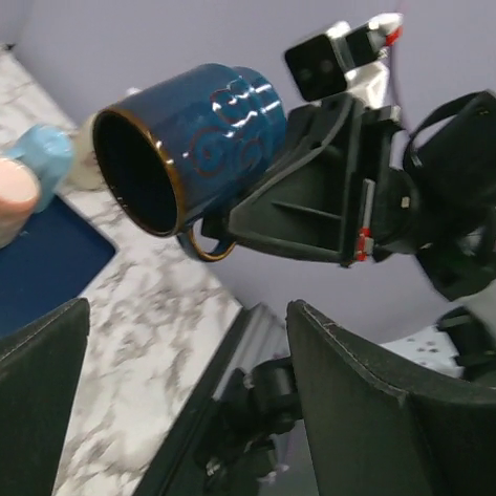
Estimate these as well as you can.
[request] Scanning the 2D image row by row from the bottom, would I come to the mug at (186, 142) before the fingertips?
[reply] No.
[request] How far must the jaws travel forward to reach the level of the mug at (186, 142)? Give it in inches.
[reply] Looks like 2.4 in.
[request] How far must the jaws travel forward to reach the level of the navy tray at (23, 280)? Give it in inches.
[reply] Looks like 9.2 in.
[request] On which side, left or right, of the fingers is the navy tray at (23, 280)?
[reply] My answer: left.
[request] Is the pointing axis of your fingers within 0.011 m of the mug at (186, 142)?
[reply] No
